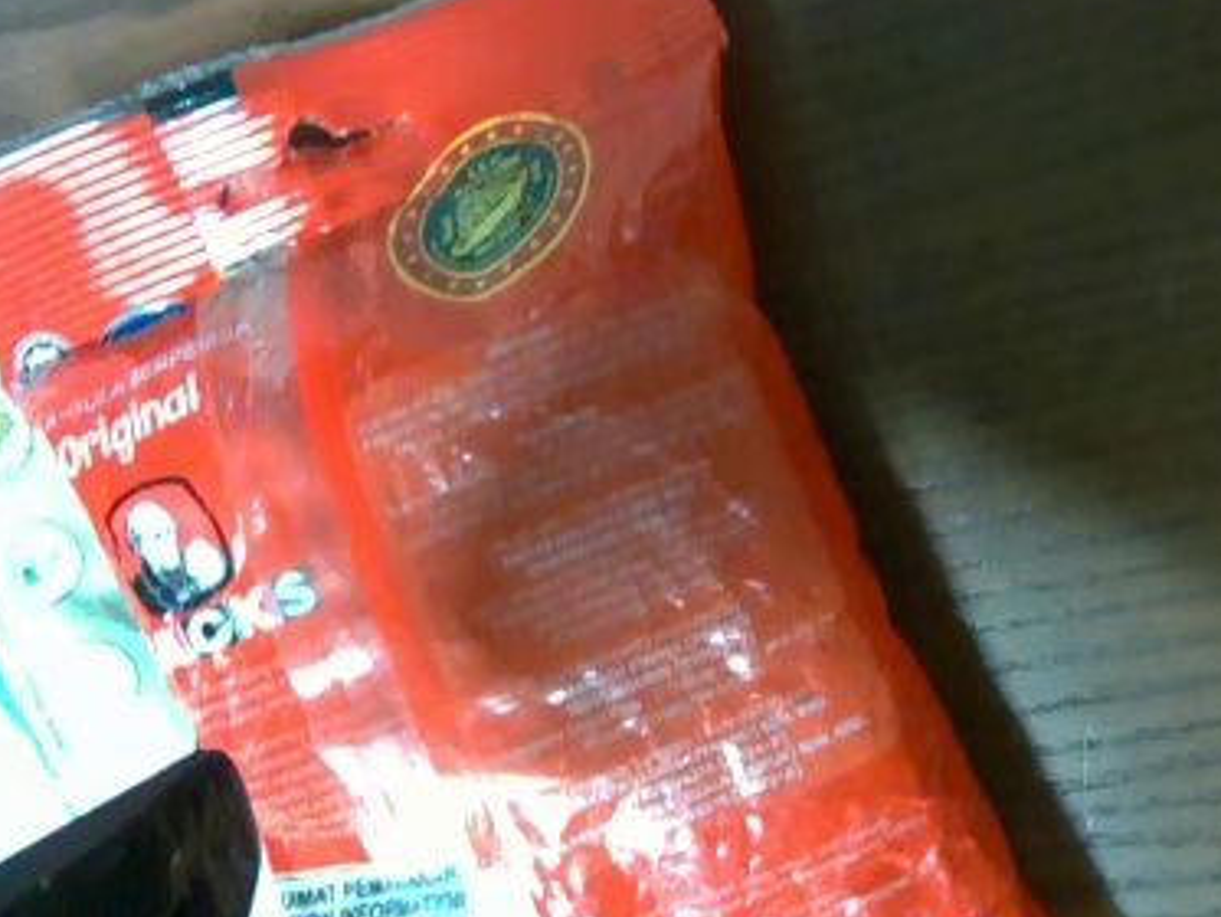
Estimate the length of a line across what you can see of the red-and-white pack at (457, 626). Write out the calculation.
Physical size ≈ 8.6 cm
Endpoints: (201, 729), (833, 477)
Apparent size = √((833 − 201)² + (729 − 477)²) = 680 px
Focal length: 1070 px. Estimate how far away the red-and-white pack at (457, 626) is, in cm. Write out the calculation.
Depth = focal length × physical size / apparent size = 1070 × 8.6 / 680 = 13.5 cm
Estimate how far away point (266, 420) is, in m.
0.129
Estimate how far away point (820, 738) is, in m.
0.123
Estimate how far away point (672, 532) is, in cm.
12.5
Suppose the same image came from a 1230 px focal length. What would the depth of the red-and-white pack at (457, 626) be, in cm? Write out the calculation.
Depth = focal length × physical size / apparent size = 1230 × 8.6 / 680 = 15.6 cm
